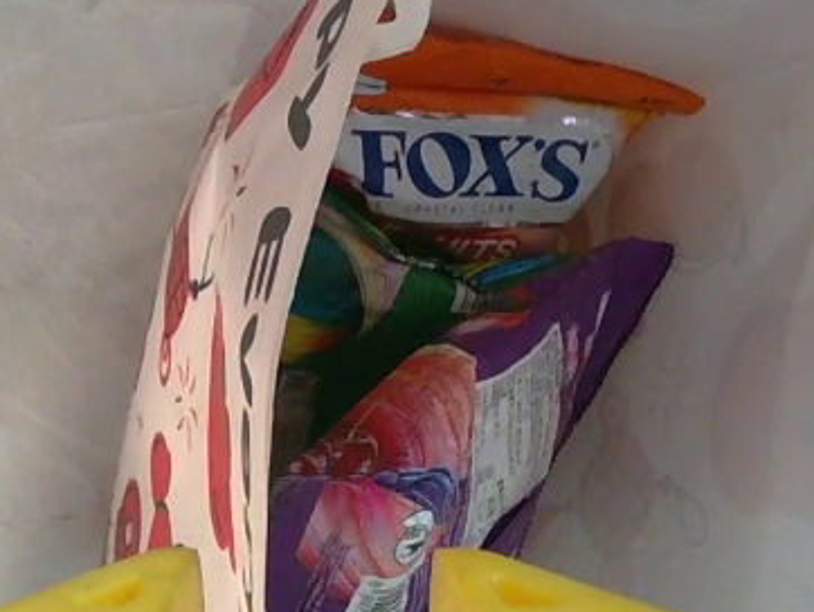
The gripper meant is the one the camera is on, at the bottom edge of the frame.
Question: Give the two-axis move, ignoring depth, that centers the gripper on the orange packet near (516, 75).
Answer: 5.6 cm to the right, 1.2 cm up

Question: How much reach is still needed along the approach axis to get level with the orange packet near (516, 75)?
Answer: approx. 17.5 cm

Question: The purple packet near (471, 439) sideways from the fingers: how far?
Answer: 3.5 cm to the right

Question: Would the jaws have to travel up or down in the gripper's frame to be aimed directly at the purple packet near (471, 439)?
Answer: down

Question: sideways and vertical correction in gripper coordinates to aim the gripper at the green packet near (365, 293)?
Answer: 1.5 cm to the right, 4.6 cm down

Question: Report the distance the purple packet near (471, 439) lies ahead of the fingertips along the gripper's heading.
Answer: approx. 9.1 cm

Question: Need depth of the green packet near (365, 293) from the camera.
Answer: approx. 25.2 cm

